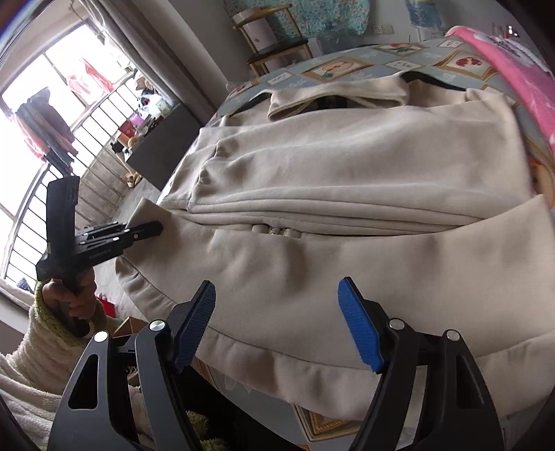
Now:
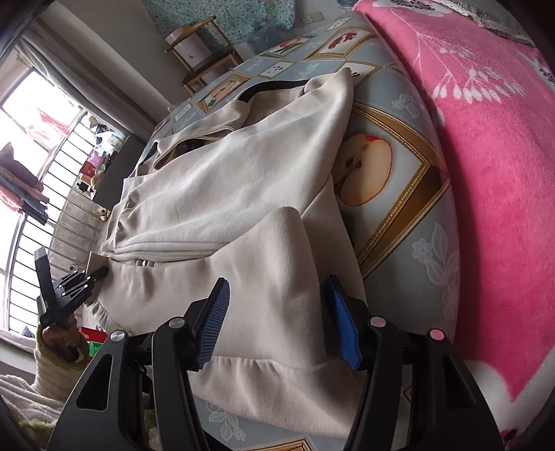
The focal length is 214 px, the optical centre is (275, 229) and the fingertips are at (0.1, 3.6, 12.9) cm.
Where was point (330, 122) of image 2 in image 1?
[517, 136]
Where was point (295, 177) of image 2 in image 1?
[513, 175]
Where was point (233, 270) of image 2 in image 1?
[492, 247]
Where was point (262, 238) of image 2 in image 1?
[532, 221]
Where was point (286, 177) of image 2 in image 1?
[502, 172]
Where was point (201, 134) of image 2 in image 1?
[358, 94]
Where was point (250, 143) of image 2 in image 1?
[450, 124]
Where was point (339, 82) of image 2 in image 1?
[504, 104]
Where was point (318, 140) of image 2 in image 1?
[518, 149]
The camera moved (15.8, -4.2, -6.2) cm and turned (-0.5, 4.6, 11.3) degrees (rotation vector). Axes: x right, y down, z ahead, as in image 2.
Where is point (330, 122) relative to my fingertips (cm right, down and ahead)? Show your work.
Same point in image 1: (517, 136)
Lens distortion: too large to triangulate
Depth ≈ 16.2 cm
Right of the camera ≈ 4.8 cm
Down from the camera ≈ -9.2 cm
Offset = (right, down, depth) − fingertips = (4.8, -9.2, 16.2) − (0.1, 3.6, 12.9) = (4.7, -12.8, 3.3) cm
Between the fingers? no
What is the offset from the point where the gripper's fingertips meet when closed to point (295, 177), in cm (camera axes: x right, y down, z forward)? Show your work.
Same point in image 1: (513, 175)
Lens distortion: too large to triangulate
Depth ≈ 15.9 cm
Right of the camera = (x − centre x) × depth / focal length = (295 − 275) × 15.9 / 214 = 1.5 cm
Down from the camera = (y − centre y) × depth / focal length = (177 − 229) × 15.9 / 214 = -3.9 cm
Offset = (right, down, depth) − fingertips = (1.5, -3.9, 15.9) − (0.1, 3.6, 12.9) = (1.4, -7.5, 3.0) cm
Between the fingers? no
